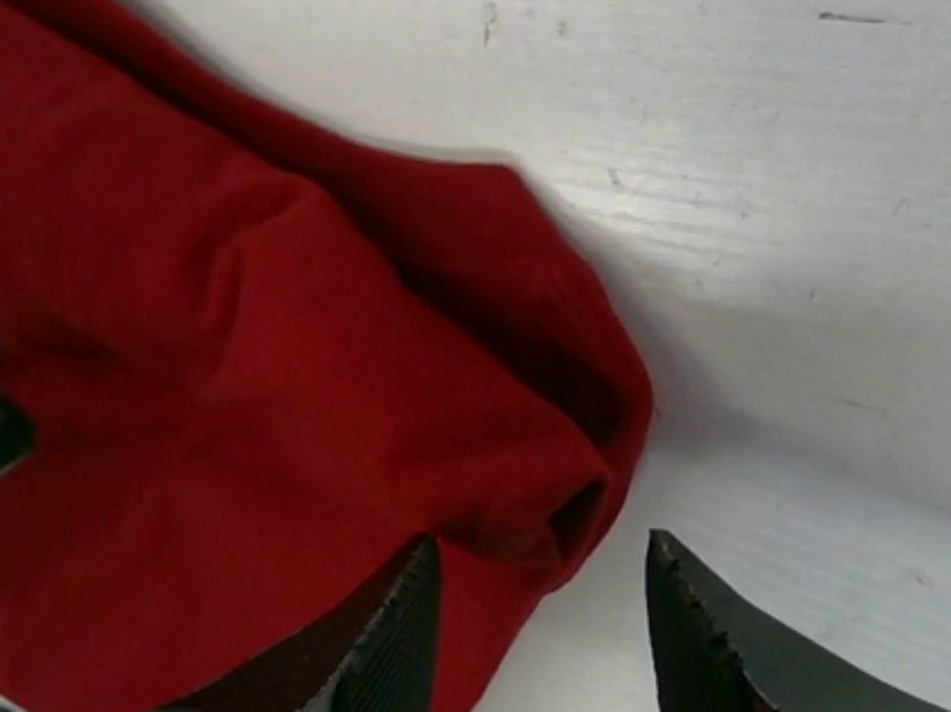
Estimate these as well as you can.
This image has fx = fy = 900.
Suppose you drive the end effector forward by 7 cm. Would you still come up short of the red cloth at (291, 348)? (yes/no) No.
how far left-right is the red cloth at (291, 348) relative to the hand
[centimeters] Looks like 5.1 cm left.
